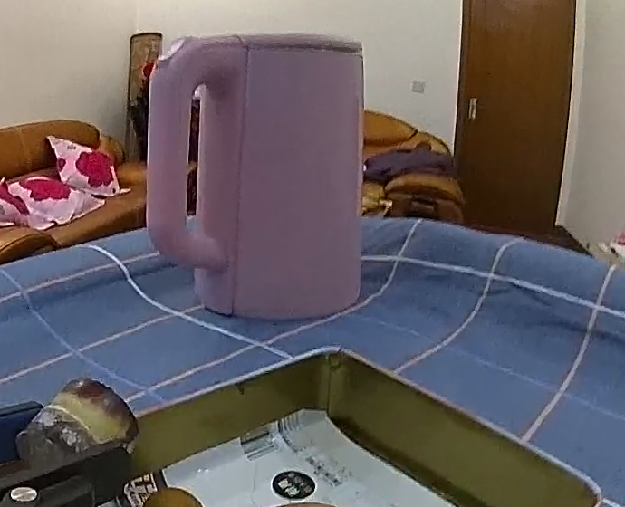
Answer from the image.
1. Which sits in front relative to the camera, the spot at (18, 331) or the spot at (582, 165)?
the spot at (18, 331)
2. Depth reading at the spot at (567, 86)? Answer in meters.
Its depth is about 3.99 m.
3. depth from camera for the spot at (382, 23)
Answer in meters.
About 4.09 m from the camera.
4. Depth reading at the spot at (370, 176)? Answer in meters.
Looks like 3.54 m.
